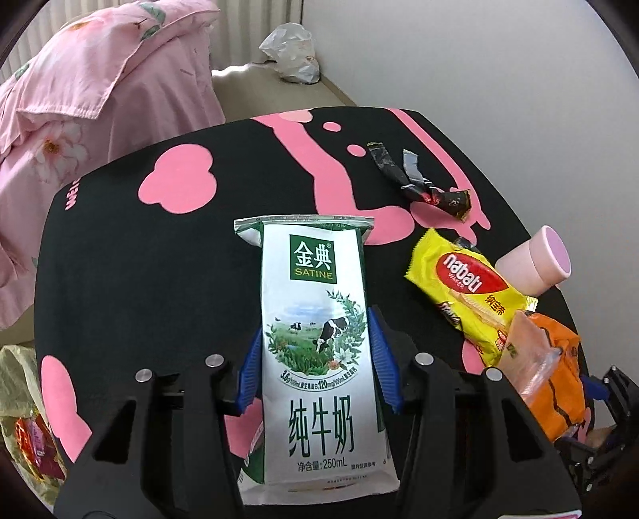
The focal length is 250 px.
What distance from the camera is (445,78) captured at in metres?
0.556

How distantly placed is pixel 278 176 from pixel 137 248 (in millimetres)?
126

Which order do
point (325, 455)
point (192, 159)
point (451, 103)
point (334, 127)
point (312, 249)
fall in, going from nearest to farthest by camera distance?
1. point (325, 455)
2. point (312, 249)
3. point (192, 159)
4. point (334, 127)
5. point (451, 103)

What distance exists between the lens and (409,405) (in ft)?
0.203

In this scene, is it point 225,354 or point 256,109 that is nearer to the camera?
point 225,354

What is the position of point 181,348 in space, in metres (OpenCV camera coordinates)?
(-0.079, 0.054, 0.120)

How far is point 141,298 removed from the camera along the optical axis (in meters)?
0.128

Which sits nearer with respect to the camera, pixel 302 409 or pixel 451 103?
pixel 302 409

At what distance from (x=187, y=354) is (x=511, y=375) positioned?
21.2cm

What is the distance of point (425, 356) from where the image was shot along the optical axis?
0.075m

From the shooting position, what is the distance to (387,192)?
0.676ft

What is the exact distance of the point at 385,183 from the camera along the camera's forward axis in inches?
8.31

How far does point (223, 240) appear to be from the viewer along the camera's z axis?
0.158 meters

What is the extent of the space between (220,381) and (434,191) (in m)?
0.187

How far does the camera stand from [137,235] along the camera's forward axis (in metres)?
0.148

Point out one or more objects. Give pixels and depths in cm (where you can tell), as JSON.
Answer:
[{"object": "yellow wafer wrapper", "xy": [467, 288], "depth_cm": 15.0}, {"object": "dark twisted wrapper", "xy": [415, 180], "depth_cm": 18.6}, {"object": "bag", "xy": [547, 375]}]

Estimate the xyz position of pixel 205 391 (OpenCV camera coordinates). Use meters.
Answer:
(-0.034, 0.041, 0.060)

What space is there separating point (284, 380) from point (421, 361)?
55 mm
